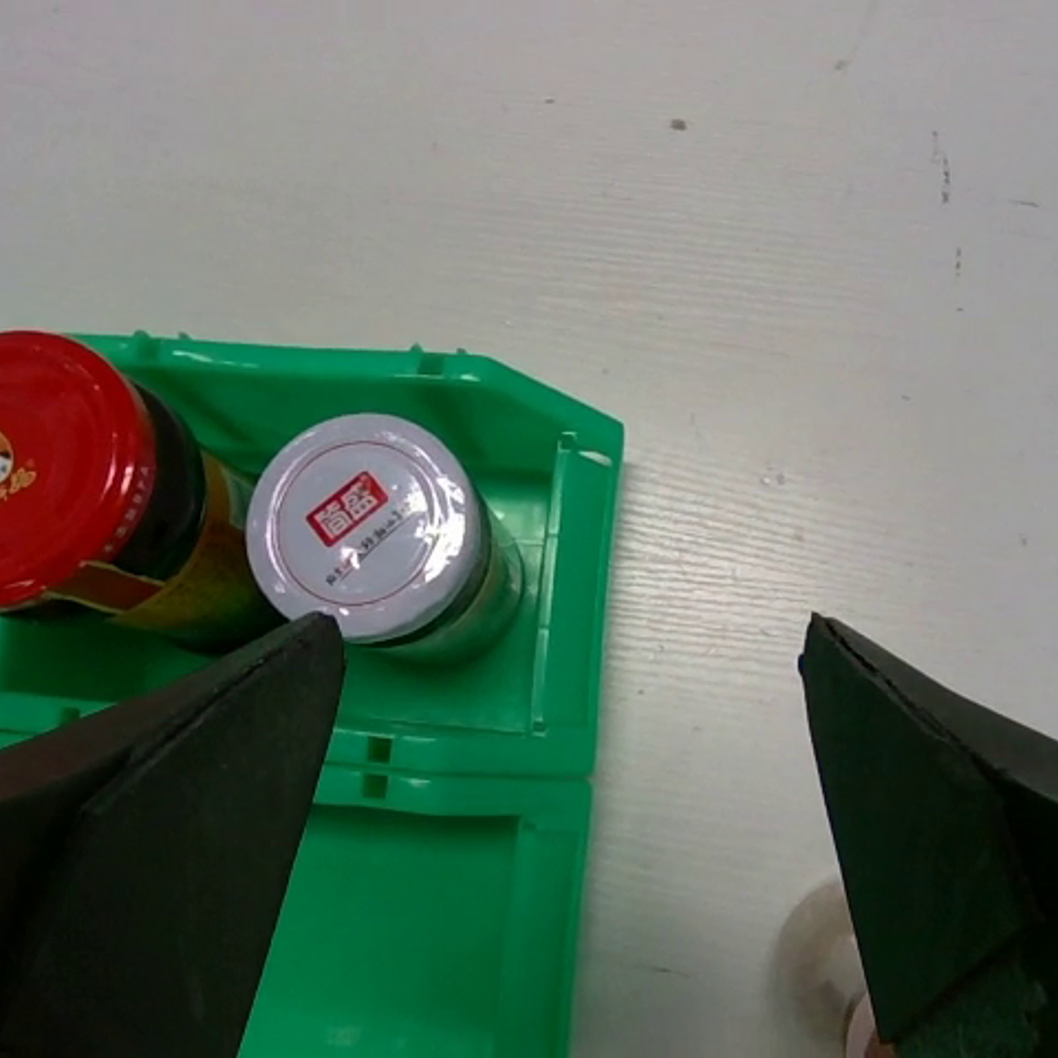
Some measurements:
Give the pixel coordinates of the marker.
Not in this picture.
